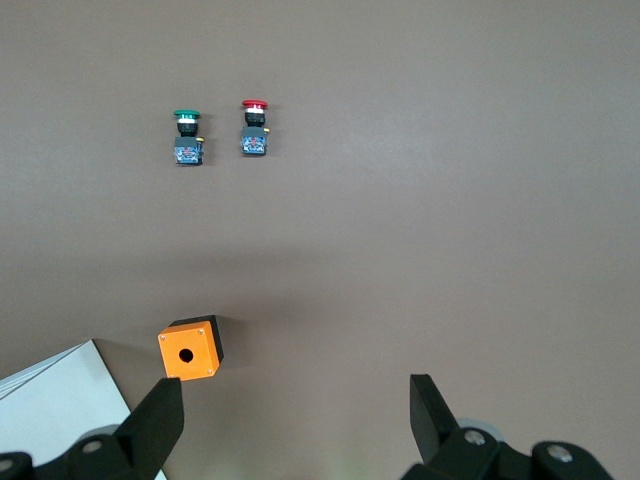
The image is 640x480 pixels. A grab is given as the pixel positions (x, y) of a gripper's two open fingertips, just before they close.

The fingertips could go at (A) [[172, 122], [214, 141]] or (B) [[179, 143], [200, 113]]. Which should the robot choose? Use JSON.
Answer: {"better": "A", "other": "finger_hits_object"}

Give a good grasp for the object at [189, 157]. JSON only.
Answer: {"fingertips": [[178, 164], [203, 110]]}

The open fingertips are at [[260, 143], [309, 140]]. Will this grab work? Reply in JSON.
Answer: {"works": false, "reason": "finger_hits_object"}

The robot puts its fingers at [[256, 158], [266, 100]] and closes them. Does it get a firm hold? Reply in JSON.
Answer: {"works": true}

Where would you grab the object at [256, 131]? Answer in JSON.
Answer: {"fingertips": [[239, 128], [276, 130]]}

